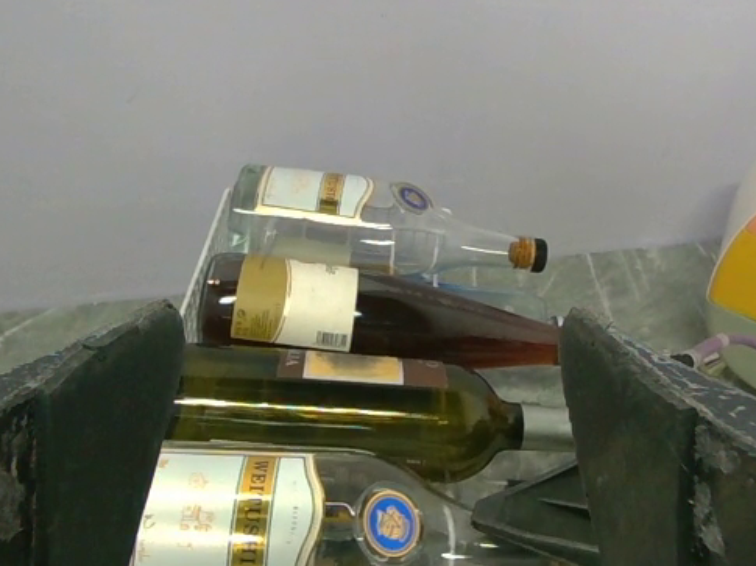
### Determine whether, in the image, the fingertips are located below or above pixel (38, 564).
above

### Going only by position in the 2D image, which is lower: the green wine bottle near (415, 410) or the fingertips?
the green wine bottle near (415, 410)

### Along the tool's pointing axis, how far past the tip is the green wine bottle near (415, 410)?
9.3 centimetres

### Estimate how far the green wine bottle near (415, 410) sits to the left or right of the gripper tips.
right by 1.6 centimetres

